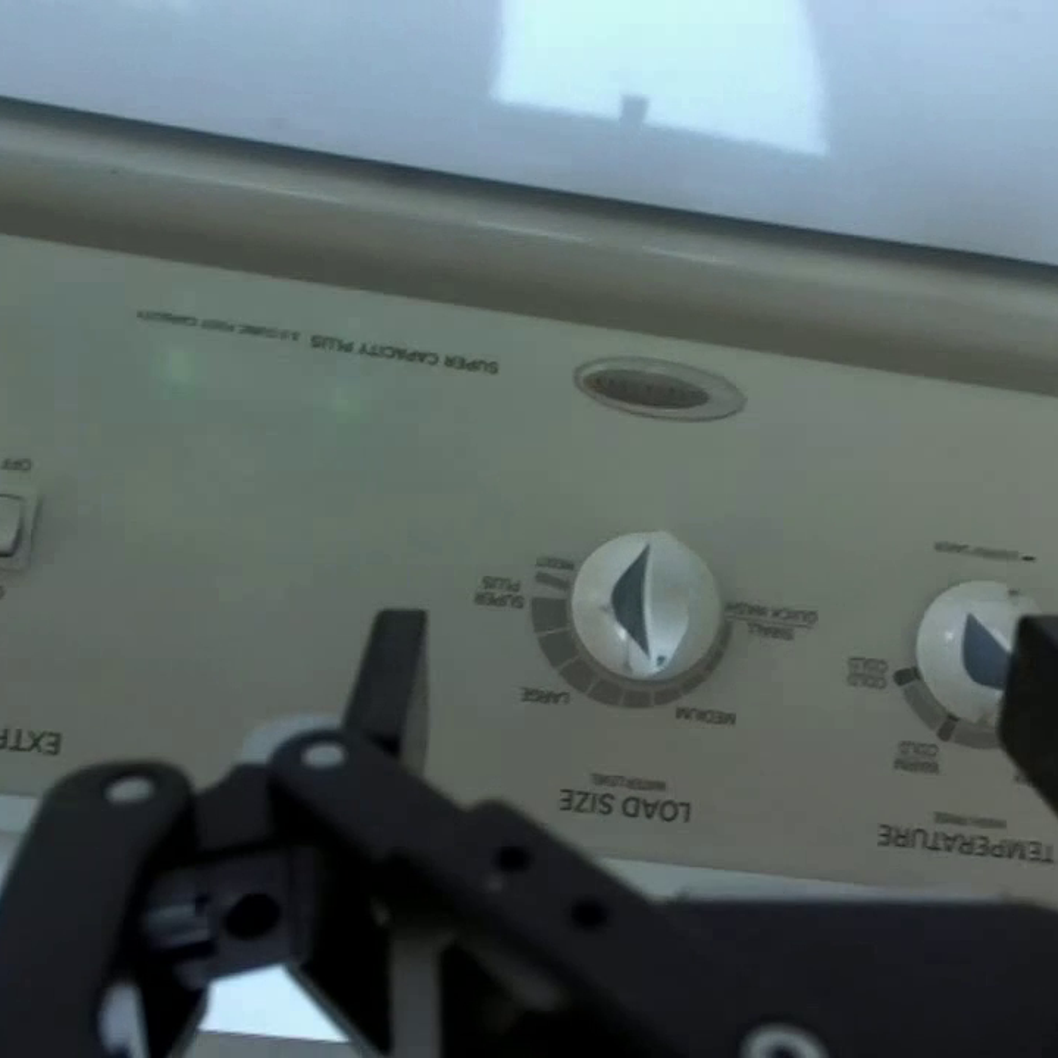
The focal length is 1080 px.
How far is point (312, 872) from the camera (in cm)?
11.3
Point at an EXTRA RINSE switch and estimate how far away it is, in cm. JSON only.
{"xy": [0, 525], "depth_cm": 27.1}
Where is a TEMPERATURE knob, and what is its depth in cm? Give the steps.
Position in the image: (958, 648)
Opposite edges: (944, 714), (985, 580)
Size in pixels = sqrt((985 - 944)^2 + (714 - 580)^2) = 140 px
Actual size: about 3.8 cm
Depth = focal length * actual size / size in pixels = 1080 * 3.8 / 140 = 29.3 cm
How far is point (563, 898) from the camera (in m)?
0.086
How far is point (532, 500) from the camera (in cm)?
29.1
